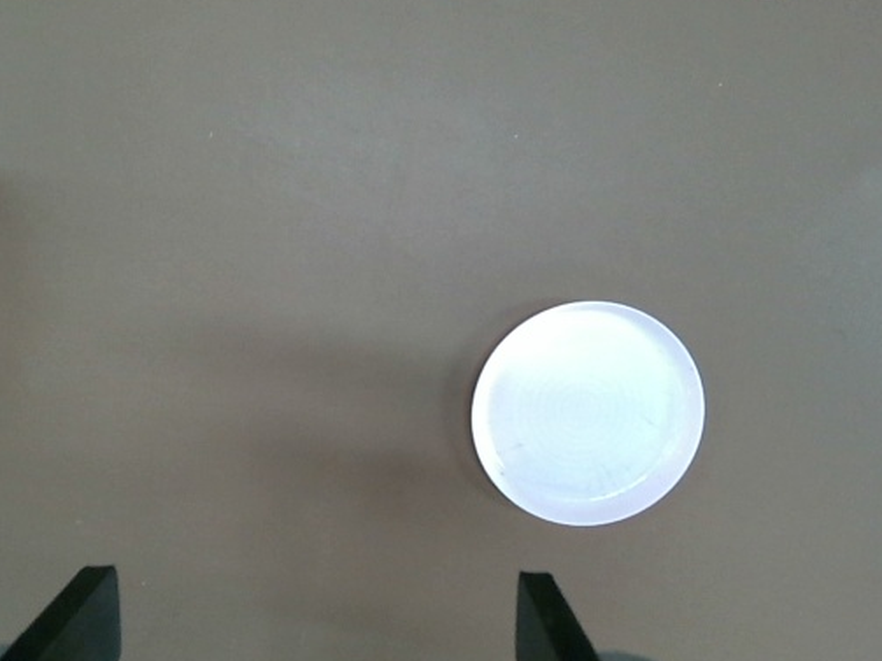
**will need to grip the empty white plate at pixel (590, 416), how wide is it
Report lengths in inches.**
7.4

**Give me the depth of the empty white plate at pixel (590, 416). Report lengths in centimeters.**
55.8

